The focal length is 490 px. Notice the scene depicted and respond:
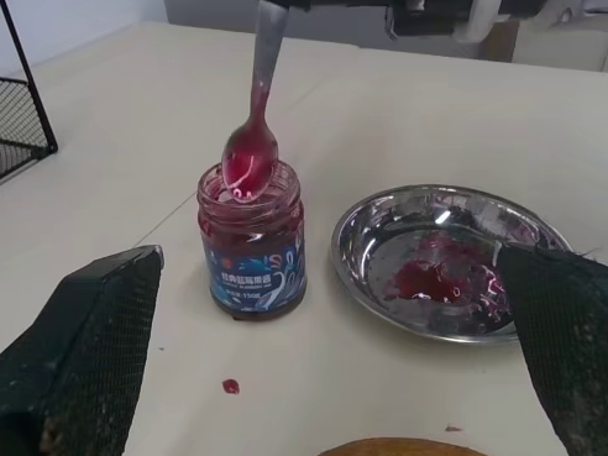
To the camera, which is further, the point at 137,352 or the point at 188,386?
the point at 188,386

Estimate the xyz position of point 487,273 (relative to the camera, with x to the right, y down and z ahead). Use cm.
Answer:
(11.2, 2.8, 30.5)

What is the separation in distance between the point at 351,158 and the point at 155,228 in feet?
0.57

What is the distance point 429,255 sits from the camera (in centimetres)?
31.8

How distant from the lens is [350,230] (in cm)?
31.7

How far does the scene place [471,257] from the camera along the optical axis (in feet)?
1.04

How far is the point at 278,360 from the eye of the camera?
0.856 ft

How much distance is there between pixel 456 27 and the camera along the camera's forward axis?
8.71 inches

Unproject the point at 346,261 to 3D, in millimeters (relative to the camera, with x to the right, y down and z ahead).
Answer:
(25, 20, 296)

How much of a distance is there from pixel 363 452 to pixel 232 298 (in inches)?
4.23

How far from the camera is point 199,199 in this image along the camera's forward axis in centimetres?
24.6

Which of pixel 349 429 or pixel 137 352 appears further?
pixel 349 429

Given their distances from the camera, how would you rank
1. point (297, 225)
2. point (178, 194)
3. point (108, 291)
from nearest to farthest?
point (108, 291) → point (297, 225) → point (178, 194)

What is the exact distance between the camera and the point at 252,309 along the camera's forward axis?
0.892 ft

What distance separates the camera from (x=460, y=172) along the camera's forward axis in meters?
0.40

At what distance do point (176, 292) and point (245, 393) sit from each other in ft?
0.29

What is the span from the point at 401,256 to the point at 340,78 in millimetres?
327

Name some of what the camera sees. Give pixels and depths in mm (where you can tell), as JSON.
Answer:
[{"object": "jam", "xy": [252, 242], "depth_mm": 244}, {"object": "spoon", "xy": [255, 104]}]
